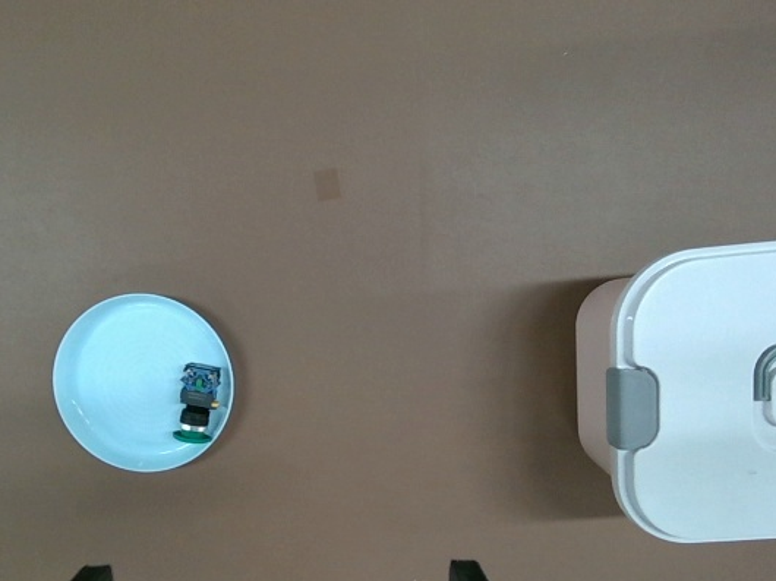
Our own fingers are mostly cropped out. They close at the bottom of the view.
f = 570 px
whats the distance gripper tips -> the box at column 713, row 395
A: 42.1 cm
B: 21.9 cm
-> A
